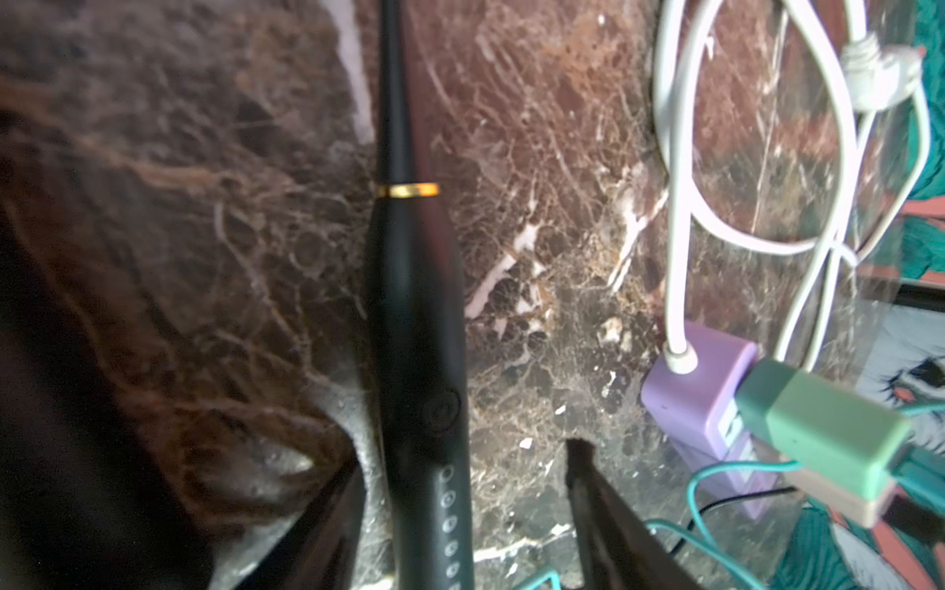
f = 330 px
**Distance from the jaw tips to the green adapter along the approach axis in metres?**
0.027 m.

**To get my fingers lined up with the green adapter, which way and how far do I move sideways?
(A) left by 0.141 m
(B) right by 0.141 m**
B

